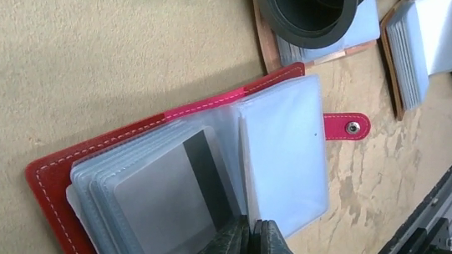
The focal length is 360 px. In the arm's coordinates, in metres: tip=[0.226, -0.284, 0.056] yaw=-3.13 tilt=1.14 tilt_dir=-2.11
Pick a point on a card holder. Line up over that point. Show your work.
Card holder: pixel (48, 170)
Where the gripper would land: (183, 216)
Gap right in the image ~ -0.064 m
Gap up in the image ~ 0.022 m
Image right, in the arm's axes = (cos(yaw), sin(yaw)) = (cos(-3.13), sin(-3.13)) = (-1.000, -0.012)
Image up, in the arm's axes = (-sin(yaw), cos(yaw)) = (0.012, -1.000)
Move = gap right * image right + gap up * image up = -0.064 * (-1.000, -0.012) + 0.022 * (0.012, -1.000) = (0.064, -0.021) m
Target = tip + move = (0.226, -0.284) + (0.064, -0.021) = (0.290, -0.305) m
Distance to move = sqrt(0.064**2 + (-0.021)**2) = 0.067 m
Lined up already (within 0.02 m)? 0.067 >= 0.02, so no
